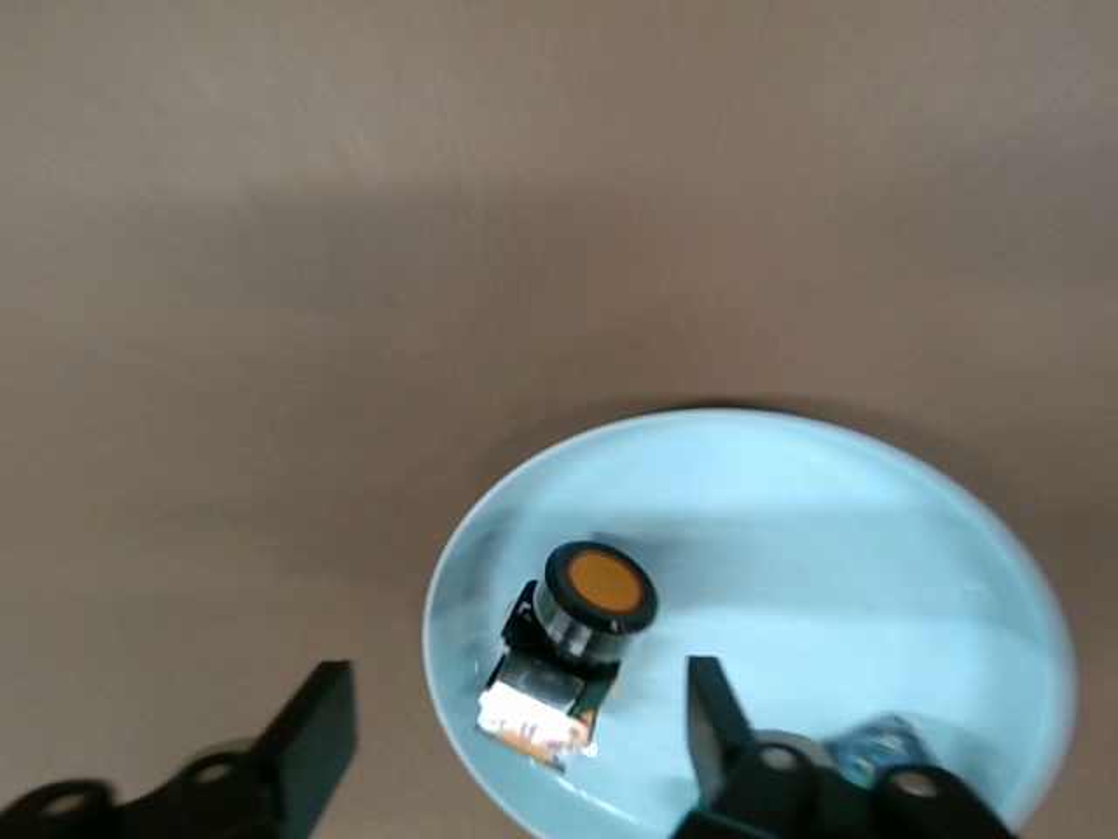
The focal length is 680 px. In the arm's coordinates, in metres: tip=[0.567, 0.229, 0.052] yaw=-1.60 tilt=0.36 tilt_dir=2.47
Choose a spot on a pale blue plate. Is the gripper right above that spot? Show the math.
Pale blue plate: pixel (786, 525)
Going straight down, the gripper lands at: (550, 610)
Offset right in the picture ≈ 0.065 m
Offset up in the picture ≈ 0.015 m
Picture right, in the arm's axes = (cos(yaw), sin(yaw)) = (cos(-1.60), sin(-1.60)) = (-0.029, -1.000)
Picture up, in the arm's axes = (-sin(yaw), cos(yaw)) = (1.000, -0.029)
Move = offset right * picture right + offset up * picture up = 0.065 * (-0.029, -1.000) + 0.015 * (1.000, -0.029) = (0.013, -0.065) m
Target = tip + move = (0.567, 0.229) + (0.013, -0.065) = (0.580, 0.164) m
Length of the move = sqrt(0.013^2 + (-0.065)^2) = 0.066 m
Lined up (within 0.02 m)? 0.066 >= 0.02, so no
